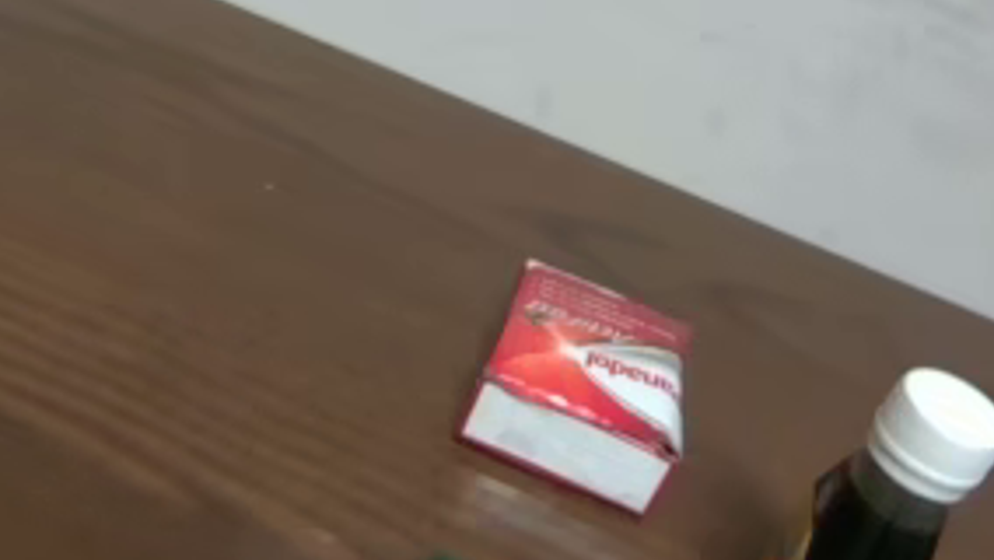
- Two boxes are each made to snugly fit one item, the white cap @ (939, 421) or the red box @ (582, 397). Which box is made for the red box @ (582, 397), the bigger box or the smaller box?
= the bigger box
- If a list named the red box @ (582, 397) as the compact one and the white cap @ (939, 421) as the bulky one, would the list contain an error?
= yes
